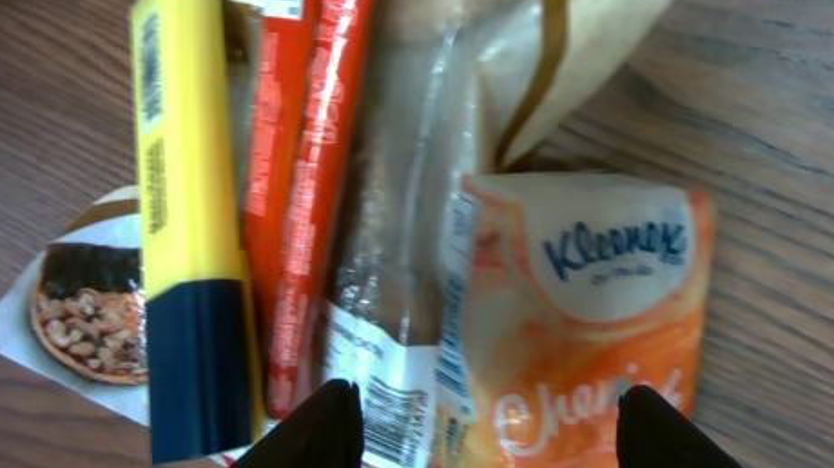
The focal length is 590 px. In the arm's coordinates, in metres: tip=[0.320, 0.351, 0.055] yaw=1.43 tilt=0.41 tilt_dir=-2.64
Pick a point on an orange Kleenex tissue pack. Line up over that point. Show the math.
Orange Kleenex tissue pack: pixel (575, 251)
Where the gripper would land: (512, 381)
Offset right in the picture ≈ 0.010 m
Offset up in the picture ≈ 0.024 m
Picture right, in the arm's axes = (cos(yaw), sin(yaw)) = (cos(1.43), sin(1.43)) = (0.140, 0.990)
Picture up, in the arm's axes = (-sin(yaw), cos(yaw)) = (-0.990, 0.140)
Move = offset right × picture right + offset up × picture up = 0.010 × (0.140, 0.990) + 0.024 × (-0.990, 0.140) = (-0.022, 0.013) m
Goal = tip + move = (0.320, 0.351) + (-0.022, 0.013) = (0.298, 0.364) m
Distance to move = √((-0.022)² + 0.013²) = 0.026 m
Lined up to begin with (within 0.02 m)? 0.026 ≥ 0.02, so no
